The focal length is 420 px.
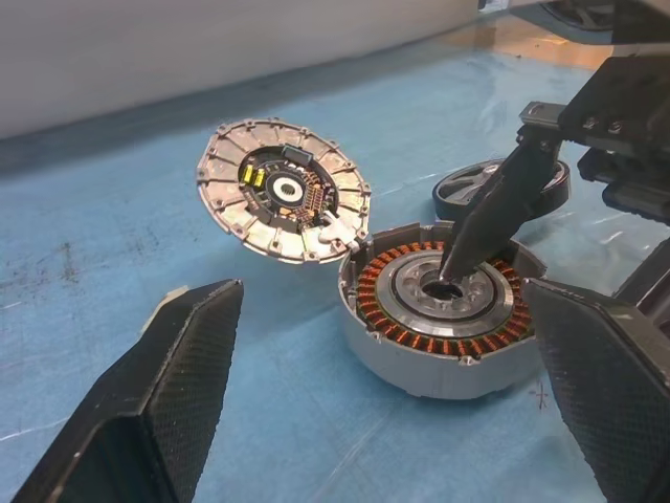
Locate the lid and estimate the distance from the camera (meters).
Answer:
(284, 193), 0.220 meters

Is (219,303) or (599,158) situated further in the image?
(599,158)

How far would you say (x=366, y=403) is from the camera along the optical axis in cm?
18.1

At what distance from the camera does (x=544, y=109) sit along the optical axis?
16.5cm

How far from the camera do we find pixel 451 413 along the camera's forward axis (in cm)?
17.7

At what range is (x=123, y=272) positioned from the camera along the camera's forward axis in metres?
0.268

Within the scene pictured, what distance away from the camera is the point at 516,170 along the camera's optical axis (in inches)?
6.86

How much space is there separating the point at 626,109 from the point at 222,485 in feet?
0.647

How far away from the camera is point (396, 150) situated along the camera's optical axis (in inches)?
15.64

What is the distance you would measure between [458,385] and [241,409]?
9.3cm

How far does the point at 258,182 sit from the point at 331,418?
120 millimetres

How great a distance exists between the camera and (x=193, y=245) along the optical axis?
28.5cm

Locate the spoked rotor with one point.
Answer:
(471, 189)

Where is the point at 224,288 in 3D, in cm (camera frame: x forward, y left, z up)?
(9.4, 2.5, -0.8)

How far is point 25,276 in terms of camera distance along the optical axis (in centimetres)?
27.9

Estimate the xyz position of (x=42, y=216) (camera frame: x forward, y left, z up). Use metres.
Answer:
(0.344, 0.246, 0.033)

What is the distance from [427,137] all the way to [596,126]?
0.281 m

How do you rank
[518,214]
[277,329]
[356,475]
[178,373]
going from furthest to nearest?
[277,329] > [518,214] > [356,475] > [178,373]

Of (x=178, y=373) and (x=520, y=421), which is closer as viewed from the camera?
(x=178, y=373)
